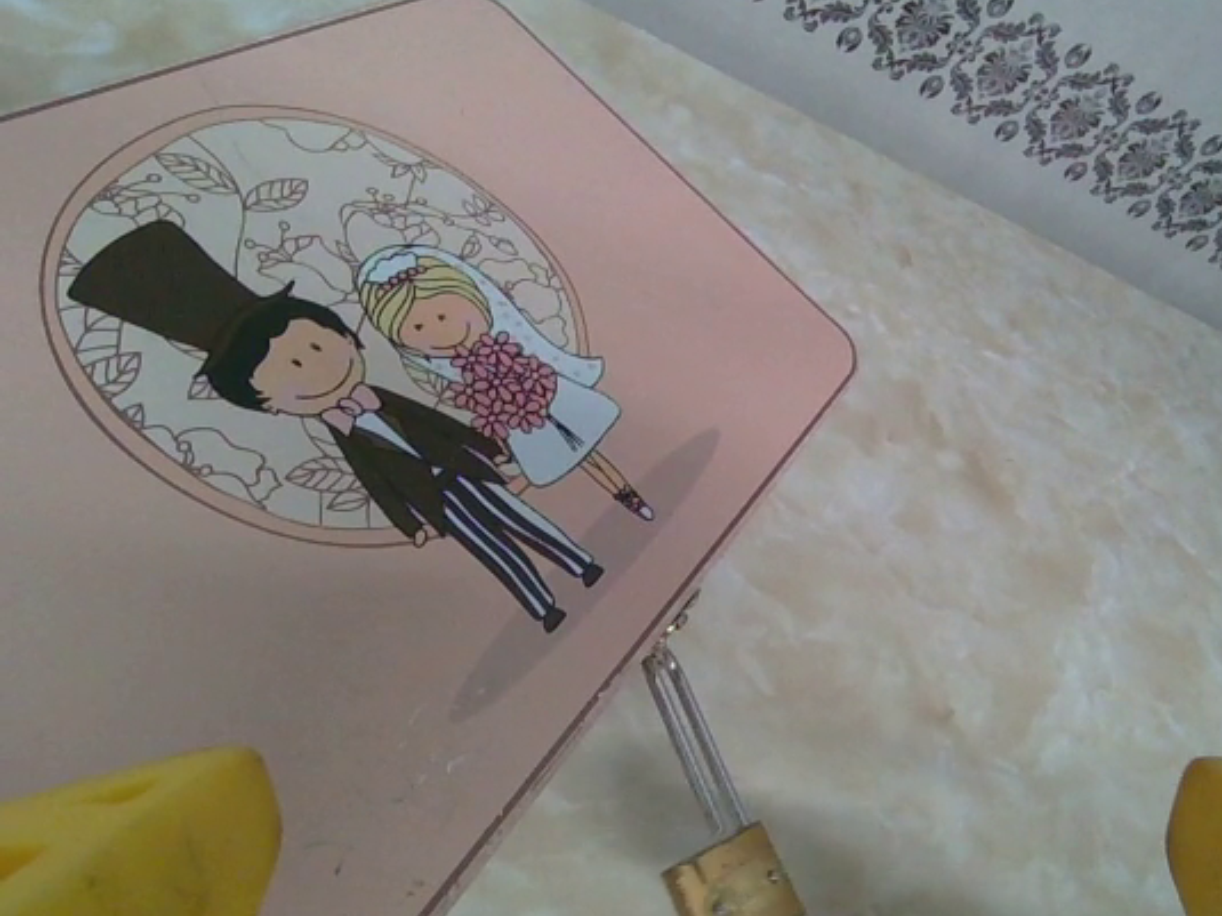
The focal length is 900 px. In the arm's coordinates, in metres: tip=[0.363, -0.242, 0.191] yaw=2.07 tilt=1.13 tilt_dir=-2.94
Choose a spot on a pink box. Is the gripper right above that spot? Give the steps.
Pink box: at (275, 672)
Where the gripper would land: (450, 908)
Offset right in the picture ~ -0.039 m
Offset up in the picture ~ 0.036 m
Picture right, in the arm's axes = (cos(yaw), sin(yaw)) = (cos(2.07), sin(2.07)) = (-0.479, 0.878)
Picture up, in the arm's axes = (-sin(yaw), cos(yaw)) = (-0.878, -0.479)
Move = offset right * picture right + offset up * picture up = -0.039 * (-0.479, 0.878) + 0.036 * (-0.878, -0.479) = (-0.013, -0.051) m
Target = tip + move = (0.363, -0.242) + (-0.013, -0.051) = (0.350, -0.293) m
Length of the move = sqrt((-0.013)**2 + (-0.051)**2) = 0.053 m
Lined up (within 0.02 m)? 0.053 >= 0.02, so no
